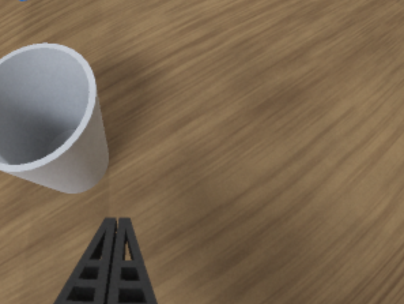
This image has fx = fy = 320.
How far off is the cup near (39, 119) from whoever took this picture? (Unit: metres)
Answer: 0.181 m
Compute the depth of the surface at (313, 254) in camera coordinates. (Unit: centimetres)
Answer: 19.2 cm
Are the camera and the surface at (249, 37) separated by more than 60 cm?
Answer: No
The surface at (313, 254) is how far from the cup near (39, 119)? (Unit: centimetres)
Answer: 19.2 cm
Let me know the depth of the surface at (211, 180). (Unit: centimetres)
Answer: 20.5 cm
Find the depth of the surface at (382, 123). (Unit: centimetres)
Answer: 23.0 cm
